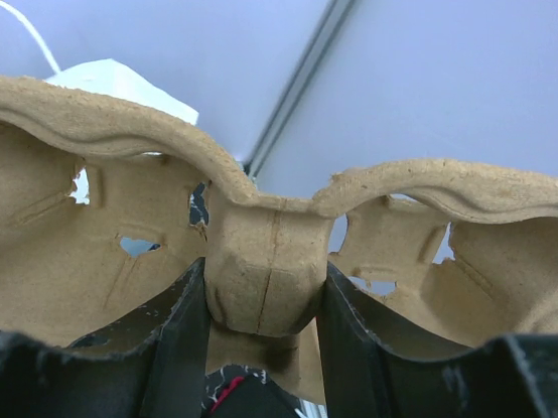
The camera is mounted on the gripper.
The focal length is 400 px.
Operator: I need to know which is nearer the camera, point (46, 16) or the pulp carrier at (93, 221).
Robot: pulp carrier at (93, 221)
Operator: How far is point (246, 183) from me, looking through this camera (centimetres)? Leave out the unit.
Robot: 10.8
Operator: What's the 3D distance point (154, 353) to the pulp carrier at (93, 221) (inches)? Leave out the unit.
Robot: 4.5
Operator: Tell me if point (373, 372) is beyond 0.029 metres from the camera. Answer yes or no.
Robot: yes
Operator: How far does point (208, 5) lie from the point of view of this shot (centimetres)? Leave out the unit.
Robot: 50.7
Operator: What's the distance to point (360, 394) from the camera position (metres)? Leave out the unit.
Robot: 0.071
